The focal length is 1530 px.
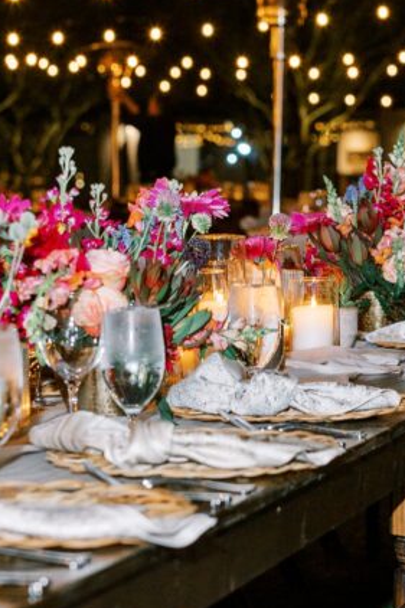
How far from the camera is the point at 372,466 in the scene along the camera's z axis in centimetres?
229

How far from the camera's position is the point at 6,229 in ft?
7.56

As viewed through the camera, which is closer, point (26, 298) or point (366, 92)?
point (26, 298)

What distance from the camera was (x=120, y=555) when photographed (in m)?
1.62

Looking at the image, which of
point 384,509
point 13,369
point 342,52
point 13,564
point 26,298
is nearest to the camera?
point 13,564

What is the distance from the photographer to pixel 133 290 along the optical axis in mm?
2628

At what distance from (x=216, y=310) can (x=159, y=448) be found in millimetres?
1086

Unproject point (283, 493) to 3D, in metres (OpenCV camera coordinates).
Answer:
(0.10, 0.24, 1.94)

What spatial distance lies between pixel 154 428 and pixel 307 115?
78.0ft

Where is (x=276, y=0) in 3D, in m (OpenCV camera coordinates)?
(0.39, -1.60, 8.10)

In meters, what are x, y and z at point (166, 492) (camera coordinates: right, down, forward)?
(-0.04, 0.23, 1.89)

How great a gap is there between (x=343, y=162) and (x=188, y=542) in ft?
124

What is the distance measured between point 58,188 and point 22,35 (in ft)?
75.5

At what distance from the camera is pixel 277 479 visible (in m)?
1.99

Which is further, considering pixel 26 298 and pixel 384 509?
pixel 384 509

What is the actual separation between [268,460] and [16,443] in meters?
0.47

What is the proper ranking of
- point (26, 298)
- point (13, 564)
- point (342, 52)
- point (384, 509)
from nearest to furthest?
point (13, 564), point (26, 298), point (384, 509), point (342, 52)

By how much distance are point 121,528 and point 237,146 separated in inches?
1098

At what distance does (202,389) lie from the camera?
8.22 feet

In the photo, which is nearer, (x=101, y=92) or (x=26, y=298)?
(x=26, y=298)

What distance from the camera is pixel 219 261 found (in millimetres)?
3204

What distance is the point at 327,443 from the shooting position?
2.19 metres

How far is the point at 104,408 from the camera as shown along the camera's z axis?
8.48 feet
